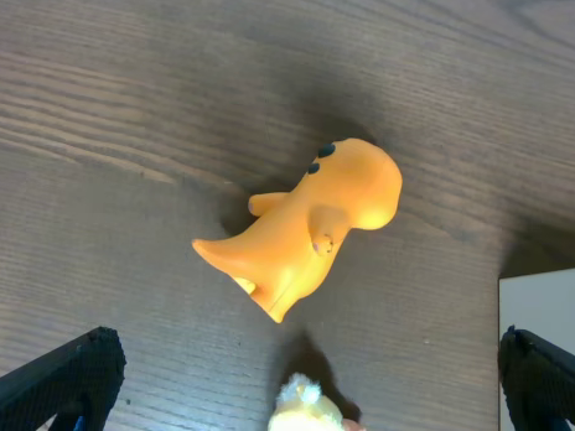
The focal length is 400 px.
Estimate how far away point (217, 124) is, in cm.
32.6
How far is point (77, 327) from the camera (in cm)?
27.5
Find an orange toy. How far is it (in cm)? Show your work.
Location: (276, 256)
Edges: (237, 280), (379, 150)
Apparent size = √((379 − 237)² + (280 − 150)²) = 193 px
Actual size ≈ 12.7 cm
Depth = focal length × actual size ÷ apparent size = 400 × 12.7 ÷ 193 = 26.3 cm
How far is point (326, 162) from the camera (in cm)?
26.7
